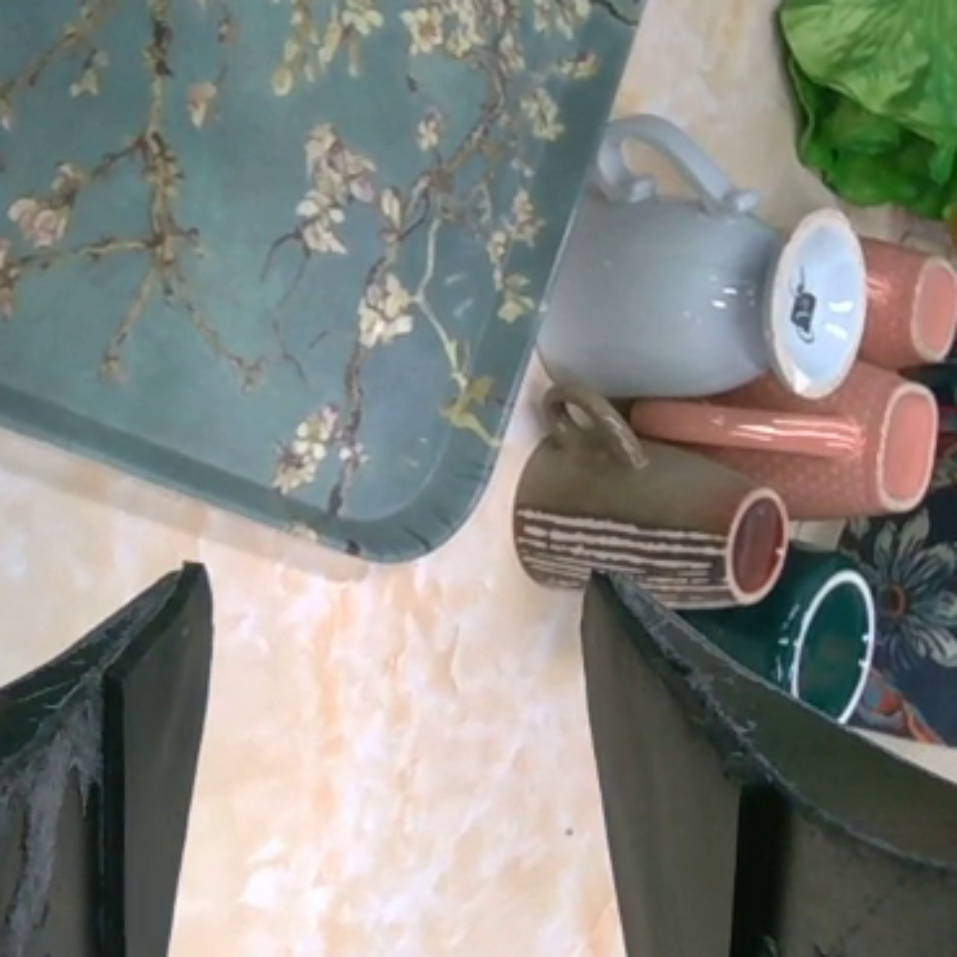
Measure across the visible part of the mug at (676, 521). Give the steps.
Actual span ≈ 10.0 cm
Edges: (522, 475), (785, 554)
Span in the image = √((785 − 522)² + (554 − 475)²) = 275 px
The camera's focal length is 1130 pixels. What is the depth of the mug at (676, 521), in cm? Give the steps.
Distance = focal length × actual span / span in the image = 1130 × 10.0 / 275 = 41.1 cm
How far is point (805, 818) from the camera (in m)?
0.072
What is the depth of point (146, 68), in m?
0.297
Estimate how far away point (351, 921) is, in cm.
40.0
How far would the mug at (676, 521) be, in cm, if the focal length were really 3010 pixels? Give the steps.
Distance = focal length × actual span / span in the image = 3010 × 10.0 / 275 = 109.5 cm
